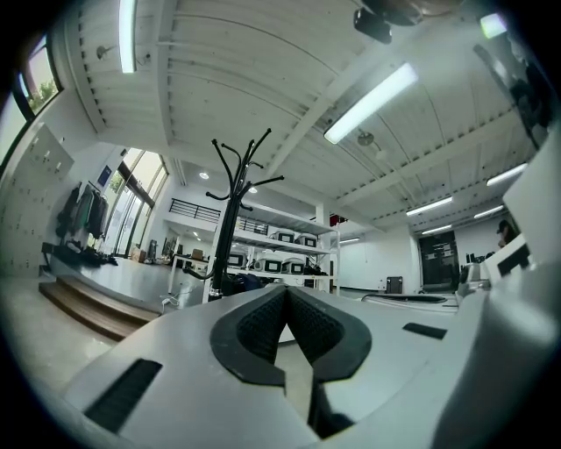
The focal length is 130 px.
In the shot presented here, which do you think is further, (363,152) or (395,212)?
(395,212)

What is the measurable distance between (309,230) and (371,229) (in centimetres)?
415.4

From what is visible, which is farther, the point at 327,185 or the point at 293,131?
the point at 327,185

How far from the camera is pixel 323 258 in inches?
97.07

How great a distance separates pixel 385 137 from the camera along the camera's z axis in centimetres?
140.6

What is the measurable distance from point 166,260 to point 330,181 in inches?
319.27

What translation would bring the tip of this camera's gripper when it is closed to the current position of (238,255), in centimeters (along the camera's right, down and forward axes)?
(-56.4, 35.3, 147.3)

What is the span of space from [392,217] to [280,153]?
160.43 inches

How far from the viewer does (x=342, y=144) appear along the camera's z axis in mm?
1707

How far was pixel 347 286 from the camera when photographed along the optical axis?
17.070ft

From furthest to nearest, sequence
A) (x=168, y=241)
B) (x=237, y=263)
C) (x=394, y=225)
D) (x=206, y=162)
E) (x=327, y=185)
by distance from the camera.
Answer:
(x=168, y=241), (x=394, y=225), (x=327, y=185), (x=206, y=162), (x=237, y=263)

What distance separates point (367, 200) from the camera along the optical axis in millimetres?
3071

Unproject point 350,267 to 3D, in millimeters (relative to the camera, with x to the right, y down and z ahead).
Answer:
(2979, 1993, 5363)

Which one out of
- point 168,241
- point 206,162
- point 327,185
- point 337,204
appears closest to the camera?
point 206,162

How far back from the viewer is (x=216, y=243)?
1317 millimetres

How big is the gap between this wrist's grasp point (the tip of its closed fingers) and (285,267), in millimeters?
1835

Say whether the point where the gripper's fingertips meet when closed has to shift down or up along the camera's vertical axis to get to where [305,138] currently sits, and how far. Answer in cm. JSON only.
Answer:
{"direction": "up", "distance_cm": 129.7}

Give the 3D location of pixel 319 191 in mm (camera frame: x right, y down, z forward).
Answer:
(852, -746, 3002)

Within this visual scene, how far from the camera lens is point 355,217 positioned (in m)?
3.592

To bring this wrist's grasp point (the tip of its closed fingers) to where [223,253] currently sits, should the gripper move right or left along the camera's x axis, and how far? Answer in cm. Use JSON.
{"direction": "left", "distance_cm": 22.0}

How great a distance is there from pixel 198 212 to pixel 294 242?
6582 mm

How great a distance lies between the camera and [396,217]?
3.484m

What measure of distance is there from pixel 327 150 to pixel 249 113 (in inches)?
49.63

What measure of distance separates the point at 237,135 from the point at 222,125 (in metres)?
0.277

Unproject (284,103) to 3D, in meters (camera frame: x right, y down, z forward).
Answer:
(0.014, -1.427, 1.246)

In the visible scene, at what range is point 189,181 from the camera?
6224mm

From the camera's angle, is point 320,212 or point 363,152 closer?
point 363,152
